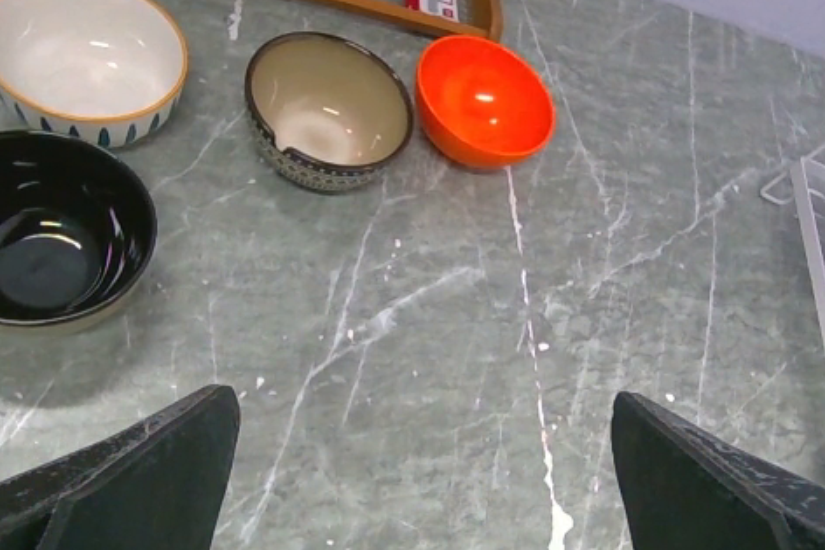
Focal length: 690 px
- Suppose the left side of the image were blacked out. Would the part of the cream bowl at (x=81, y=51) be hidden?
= yes
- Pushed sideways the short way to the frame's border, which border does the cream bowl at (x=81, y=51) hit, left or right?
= left
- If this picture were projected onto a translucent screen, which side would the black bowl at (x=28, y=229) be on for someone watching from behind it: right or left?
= right
